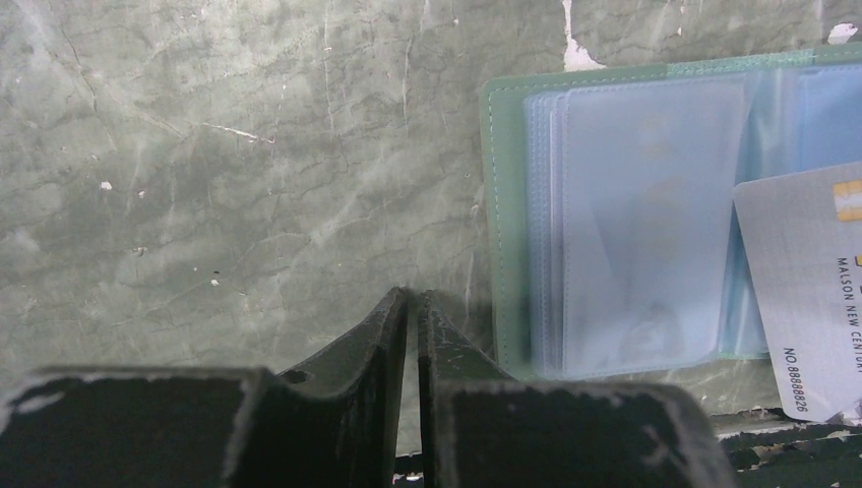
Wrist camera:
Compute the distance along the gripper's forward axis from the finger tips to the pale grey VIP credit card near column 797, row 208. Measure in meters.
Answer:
0.008 meters
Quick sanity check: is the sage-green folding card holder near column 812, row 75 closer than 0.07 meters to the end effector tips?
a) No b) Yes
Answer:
a
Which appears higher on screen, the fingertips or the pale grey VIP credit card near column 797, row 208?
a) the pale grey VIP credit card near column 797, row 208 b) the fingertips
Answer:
a
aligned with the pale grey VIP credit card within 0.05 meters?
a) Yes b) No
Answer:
b
